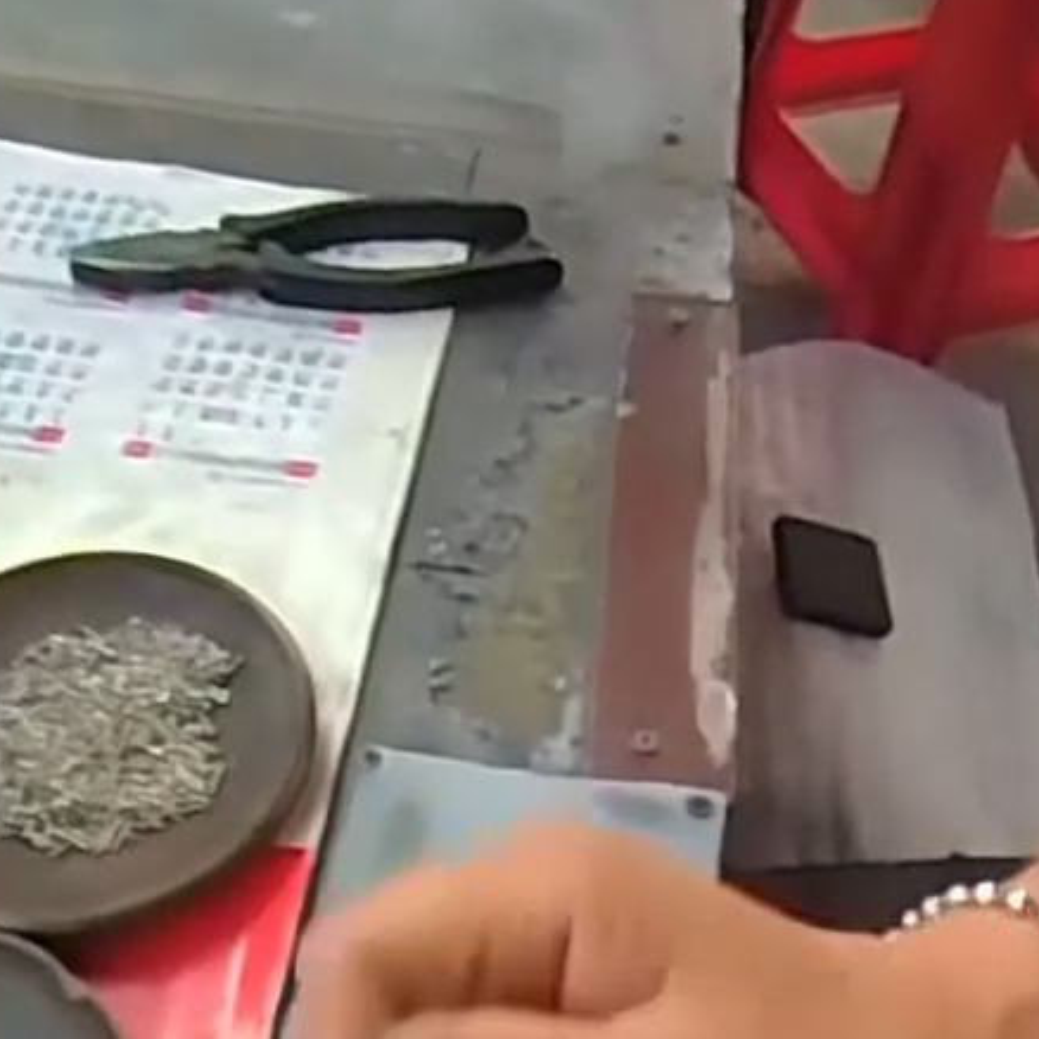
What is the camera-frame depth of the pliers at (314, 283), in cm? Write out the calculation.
Edge pixels: (68, 255), (554, 255)
Real span parallel to the image plane ≈ 16.8 cm
Apparent span = 554 - 68 = 486 px
Focal length ≈ 1590 px
Distance from the camera = focal length × real span / apparent span = 1590 × 16.8 / 486 = 55.0 cm
